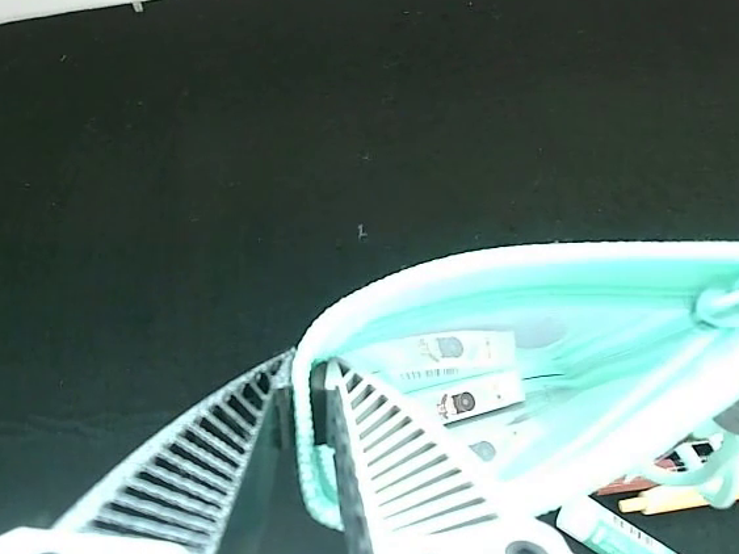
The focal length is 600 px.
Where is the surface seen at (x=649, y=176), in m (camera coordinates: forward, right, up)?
(0.306, 0.139, 0.050)

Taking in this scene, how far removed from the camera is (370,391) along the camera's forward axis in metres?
0.124

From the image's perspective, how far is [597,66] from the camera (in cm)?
31.4

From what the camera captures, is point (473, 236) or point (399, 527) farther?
point (473, 236)

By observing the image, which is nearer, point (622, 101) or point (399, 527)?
point (399, 527)

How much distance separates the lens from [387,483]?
9.6 centimetres

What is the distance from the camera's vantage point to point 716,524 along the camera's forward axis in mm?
282

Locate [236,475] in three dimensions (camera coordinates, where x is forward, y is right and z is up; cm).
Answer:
(9.8, -2.2, -3.3)

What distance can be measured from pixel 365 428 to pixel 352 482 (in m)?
0.012

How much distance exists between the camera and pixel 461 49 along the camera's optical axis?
12.40 inches

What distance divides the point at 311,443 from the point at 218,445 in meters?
0.035

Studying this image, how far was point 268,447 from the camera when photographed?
118 mm

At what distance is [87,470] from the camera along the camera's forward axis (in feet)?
0.921

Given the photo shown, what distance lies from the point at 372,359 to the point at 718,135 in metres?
0.249

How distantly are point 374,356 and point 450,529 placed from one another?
0.075m

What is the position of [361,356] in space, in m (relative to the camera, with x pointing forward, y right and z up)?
(0.156, -0.002, -0.021)

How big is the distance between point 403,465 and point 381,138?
0.231 meters

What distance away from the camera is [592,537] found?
0.266m

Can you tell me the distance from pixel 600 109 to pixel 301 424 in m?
0.252

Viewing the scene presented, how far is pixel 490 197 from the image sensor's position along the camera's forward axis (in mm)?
304

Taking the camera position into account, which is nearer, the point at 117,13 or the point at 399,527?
the point at 399,527
